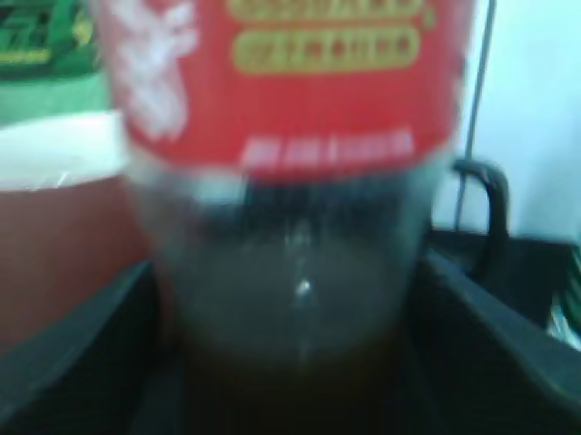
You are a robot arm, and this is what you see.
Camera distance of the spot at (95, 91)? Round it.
0.28 m

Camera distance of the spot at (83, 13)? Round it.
0.27 m

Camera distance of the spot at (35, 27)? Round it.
0.25 m

